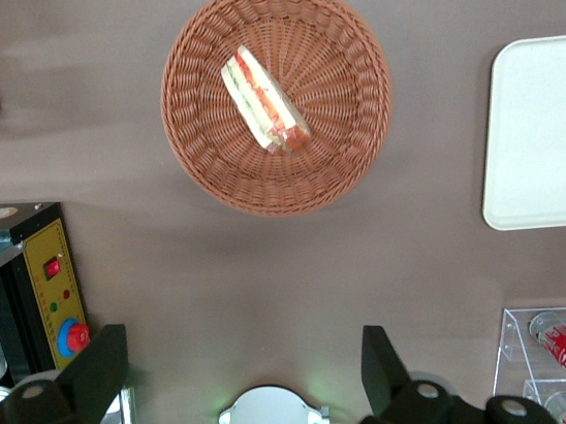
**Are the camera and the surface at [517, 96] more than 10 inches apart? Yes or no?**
Yes.

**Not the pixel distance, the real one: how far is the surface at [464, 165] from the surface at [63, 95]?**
About 23.0 inches.

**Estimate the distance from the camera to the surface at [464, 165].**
About 22.8 inches.

